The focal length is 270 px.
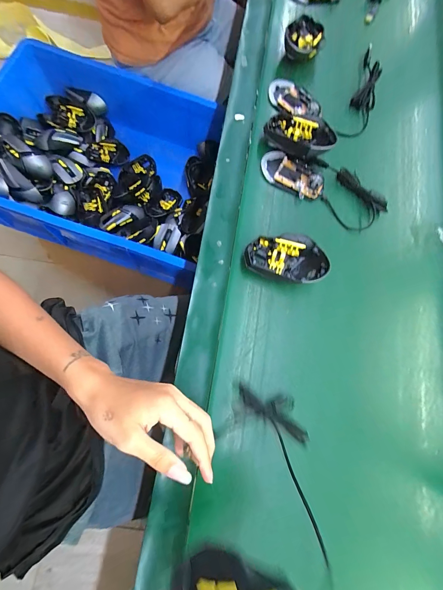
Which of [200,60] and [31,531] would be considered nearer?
[31,531]

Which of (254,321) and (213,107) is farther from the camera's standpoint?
(213,107)

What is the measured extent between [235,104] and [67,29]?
5.269 ft

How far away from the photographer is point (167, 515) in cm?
33.9

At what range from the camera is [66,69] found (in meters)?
0.704

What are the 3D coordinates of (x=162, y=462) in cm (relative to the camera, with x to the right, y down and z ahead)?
(-5.4, 15.4, 24.9)

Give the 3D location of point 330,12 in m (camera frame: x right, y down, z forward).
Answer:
(0.230, -0.596, 0.571)

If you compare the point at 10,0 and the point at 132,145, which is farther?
the point at 10,0

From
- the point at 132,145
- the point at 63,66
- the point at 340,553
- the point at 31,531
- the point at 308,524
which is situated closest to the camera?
the point at 31,531

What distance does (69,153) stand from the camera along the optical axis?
2.468ft

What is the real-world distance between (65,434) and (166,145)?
81.4 cm

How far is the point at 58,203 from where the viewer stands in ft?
2.224

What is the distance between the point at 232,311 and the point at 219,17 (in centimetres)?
90.5

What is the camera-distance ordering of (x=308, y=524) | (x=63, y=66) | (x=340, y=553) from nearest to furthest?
1. (x=340, y=553)
2. (x=308, y=524)
3. (x=63, y=66)

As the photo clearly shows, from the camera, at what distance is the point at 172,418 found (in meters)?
0.261

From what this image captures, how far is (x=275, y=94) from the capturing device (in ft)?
1.651

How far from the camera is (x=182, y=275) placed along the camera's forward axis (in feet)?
2.031

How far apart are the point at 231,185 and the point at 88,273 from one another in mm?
707

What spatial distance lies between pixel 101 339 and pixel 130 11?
30.03 inches

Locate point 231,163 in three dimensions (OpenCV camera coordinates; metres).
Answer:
(0.016, -0.224, 0.460)

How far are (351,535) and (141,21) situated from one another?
116.8cm

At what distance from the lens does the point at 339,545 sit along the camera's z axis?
0.479 metres

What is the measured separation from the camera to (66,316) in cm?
44.1
